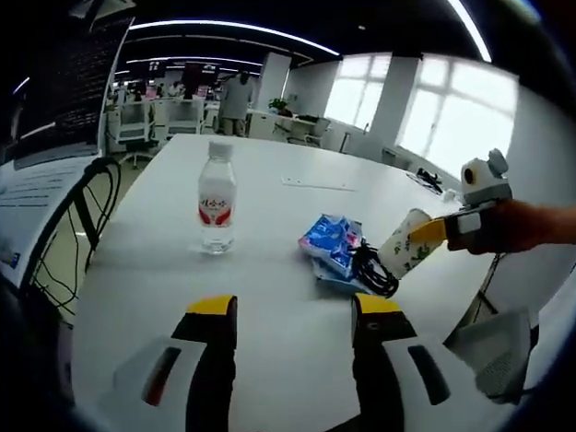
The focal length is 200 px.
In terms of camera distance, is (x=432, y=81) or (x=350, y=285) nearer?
(x=350, y=285)

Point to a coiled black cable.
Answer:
[373, 269]

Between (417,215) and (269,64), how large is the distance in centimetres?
651.9

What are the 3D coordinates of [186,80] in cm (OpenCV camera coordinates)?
(-160.7, -209.0, 218.3)

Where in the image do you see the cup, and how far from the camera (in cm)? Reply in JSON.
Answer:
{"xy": [405, 243], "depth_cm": 21.0}

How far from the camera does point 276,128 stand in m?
3.42

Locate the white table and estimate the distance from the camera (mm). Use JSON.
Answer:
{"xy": [159, 297], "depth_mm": 208}

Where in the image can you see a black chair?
(503, 359)

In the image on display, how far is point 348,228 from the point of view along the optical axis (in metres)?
0.41

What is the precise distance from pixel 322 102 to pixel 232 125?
2.98m

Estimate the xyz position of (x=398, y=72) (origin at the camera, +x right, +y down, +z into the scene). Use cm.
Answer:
(191.5, -251.5, 229.5)

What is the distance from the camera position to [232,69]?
466.7 centimetres

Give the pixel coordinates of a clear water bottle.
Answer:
[217,204]

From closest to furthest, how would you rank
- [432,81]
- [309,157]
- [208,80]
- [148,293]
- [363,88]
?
[148,293], [309,157], [432,81], [208,80], [363,88]

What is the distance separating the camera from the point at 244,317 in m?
0.23

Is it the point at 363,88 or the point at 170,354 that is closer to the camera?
the point at 170,354

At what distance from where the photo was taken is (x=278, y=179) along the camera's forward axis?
616 mm

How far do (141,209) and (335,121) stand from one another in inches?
175.71

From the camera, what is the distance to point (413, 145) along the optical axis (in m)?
2.42

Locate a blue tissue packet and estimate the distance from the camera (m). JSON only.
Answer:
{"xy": [333, 243], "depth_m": 0.350}

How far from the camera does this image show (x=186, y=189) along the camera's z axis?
17.37 inches

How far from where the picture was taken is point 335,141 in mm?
3791

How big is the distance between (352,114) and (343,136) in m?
0.63
